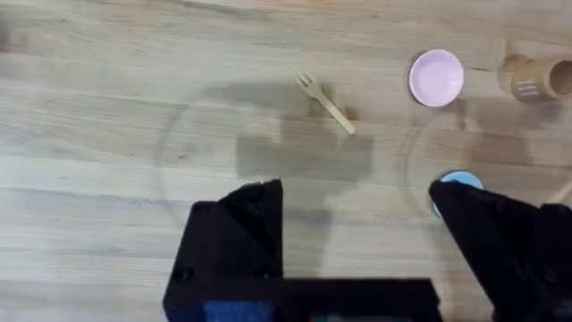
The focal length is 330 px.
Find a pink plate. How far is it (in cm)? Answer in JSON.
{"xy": [437, 77], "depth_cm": 46.9}
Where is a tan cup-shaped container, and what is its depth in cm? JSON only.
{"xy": [534, 79], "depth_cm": 44.1}
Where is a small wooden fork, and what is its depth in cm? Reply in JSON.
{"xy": [323, 100], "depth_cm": 46.5}
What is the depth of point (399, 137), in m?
0.482
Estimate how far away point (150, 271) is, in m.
0.485
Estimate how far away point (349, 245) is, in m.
0.500
